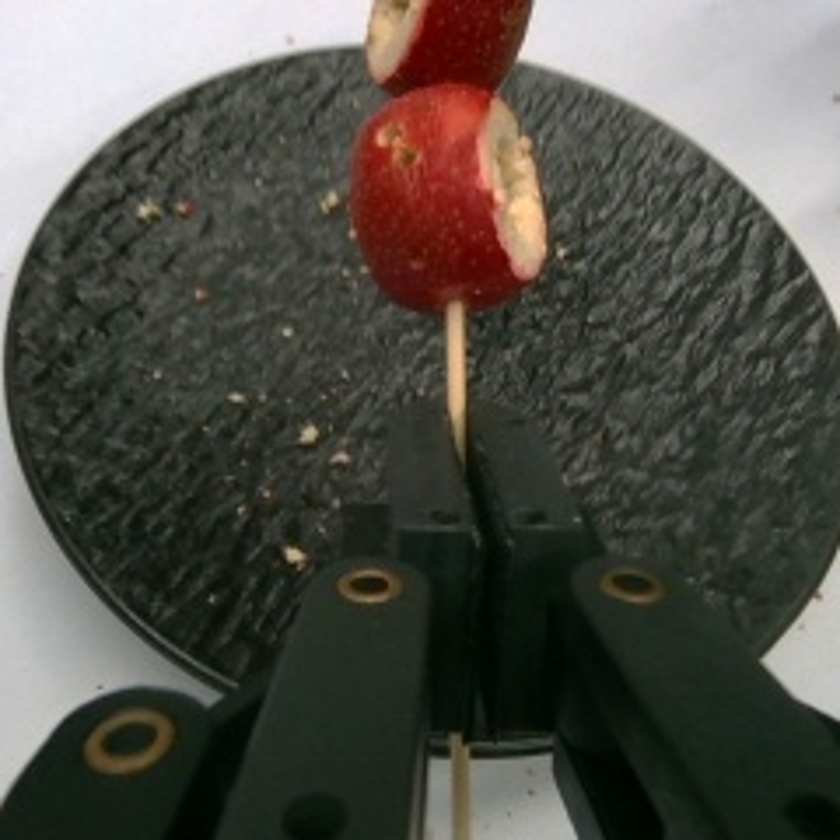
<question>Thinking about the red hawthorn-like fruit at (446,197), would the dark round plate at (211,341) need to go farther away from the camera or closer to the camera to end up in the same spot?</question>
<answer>closer</answer>
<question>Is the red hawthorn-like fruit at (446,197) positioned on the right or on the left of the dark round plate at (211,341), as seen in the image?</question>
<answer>right</answer>
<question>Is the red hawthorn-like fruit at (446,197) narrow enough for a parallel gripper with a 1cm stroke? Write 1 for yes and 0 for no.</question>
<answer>0</answer>
